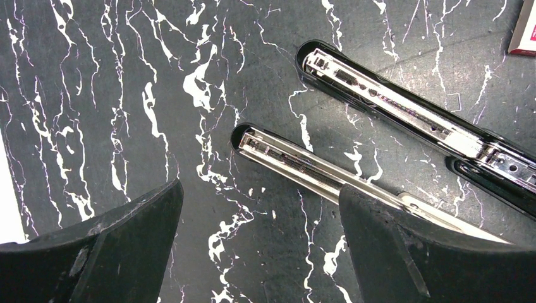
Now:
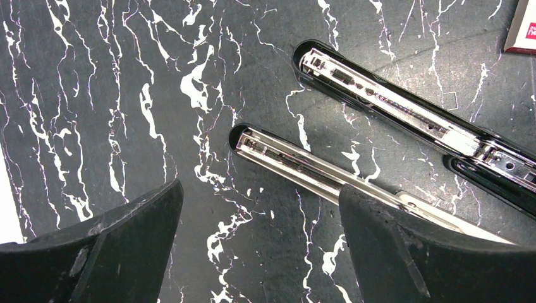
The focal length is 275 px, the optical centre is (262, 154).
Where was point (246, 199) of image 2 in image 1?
[248, 199]
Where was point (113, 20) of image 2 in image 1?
[116, 19]
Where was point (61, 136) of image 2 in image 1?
[64, 134]
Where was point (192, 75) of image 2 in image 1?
[195, 74]
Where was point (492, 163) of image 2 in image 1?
[495, 165]
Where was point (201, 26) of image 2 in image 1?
[205, 25]
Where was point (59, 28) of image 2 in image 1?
[63, 26]
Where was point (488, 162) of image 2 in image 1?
[491, 164]
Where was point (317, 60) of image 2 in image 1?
[320, 61]
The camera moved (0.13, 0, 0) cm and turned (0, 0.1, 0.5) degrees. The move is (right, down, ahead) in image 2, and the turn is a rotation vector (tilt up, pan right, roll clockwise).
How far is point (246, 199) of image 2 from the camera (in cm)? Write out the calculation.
Same point in image 1: (248, 199)
Lens distortion: small
With the camera's turn undone = (248, 199) rotated by (0, -0.1, -0.5) degrees = (248, 199)
Shift in x = 248 - 246 = 2 px, too small to triangulate
Estimated depth ~ 24.7 cm
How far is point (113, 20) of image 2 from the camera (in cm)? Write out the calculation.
Same point in image 1: (116, 19)
Lens distortion: small
With the camera's turn undone = (116, 19) rotated by (0, -0.1, -0.5) degrees = (114, 20)
Shift in x = 114 - 113 = 1 px, too small to triangulate
Estimated depth ~ 26.1 cm
